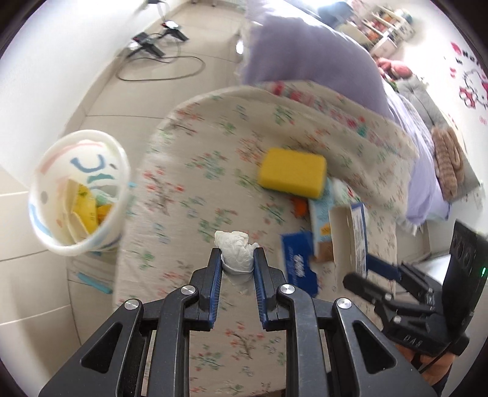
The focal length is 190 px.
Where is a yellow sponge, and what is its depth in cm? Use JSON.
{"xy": [292, 172], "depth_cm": 24.4}
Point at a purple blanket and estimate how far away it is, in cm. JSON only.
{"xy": [305, 52], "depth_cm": 18.7}
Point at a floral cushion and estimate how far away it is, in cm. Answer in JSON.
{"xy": [195, 188], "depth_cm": 24.1}
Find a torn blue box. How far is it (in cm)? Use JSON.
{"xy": [298, 265], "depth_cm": 23.8}
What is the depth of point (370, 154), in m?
0.266
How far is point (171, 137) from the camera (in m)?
0.249
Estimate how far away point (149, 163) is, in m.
0.227
